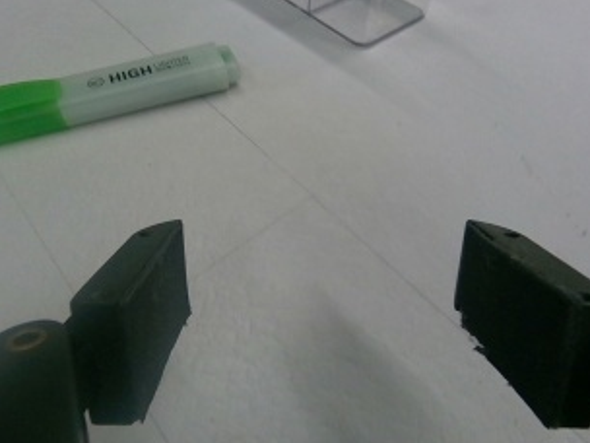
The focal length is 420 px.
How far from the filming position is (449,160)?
0.19 m

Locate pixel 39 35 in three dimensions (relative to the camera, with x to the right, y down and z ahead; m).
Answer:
(-0.139, -0.101, 0.226)

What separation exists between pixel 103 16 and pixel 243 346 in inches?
8.28

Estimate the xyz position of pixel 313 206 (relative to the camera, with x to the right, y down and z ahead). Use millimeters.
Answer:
(7, -6, 170)

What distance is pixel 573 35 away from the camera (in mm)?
252

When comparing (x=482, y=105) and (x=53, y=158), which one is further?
(x=482, y=105)

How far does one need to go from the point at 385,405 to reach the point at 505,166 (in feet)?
0.39

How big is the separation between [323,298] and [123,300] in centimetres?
9.1

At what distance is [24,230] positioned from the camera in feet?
0.51

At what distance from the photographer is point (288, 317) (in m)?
0.14

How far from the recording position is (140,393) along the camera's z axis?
0.234ft

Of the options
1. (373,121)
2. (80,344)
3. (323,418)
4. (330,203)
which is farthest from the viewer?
(373,121)

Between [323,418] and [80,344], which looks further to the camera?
[323,418]

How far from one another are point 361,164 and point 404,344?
3.12 inches

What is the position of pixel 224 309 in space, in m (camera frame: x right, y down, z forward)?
(-0.024, 0.030, 0.144)

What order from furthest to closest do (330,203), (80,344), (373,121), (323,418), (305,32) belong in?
1. (305,32)
2. (373,121)
3. (330,203)
4. (323,418)
5. (80,344)

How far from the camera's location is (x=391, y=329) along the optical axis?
14.4 centimetres

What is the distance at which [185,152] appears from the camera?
0.18 m

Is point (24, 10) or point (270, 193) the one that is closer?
point (270, 193)

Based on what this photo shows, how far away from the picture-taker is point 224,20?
24.1 centimetres

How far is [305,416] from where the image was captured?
0.13m

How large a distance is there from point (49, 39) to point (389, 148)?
0.19m
